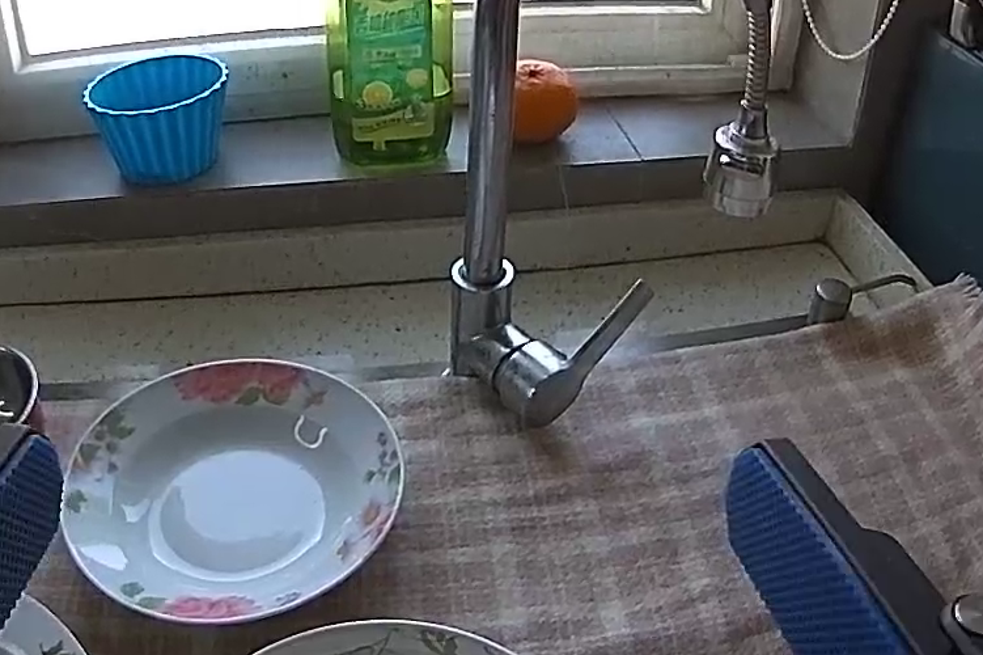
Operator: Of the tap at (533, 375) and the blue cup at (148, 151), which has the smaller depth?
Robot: the tap
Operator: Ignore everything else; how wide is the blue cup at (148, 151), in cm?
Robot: 9.6 cm
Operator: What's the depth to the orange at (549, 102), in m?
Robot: 0.600 m
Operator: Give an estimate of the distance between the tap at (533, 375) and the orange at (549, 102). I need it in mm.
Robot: 244 mm
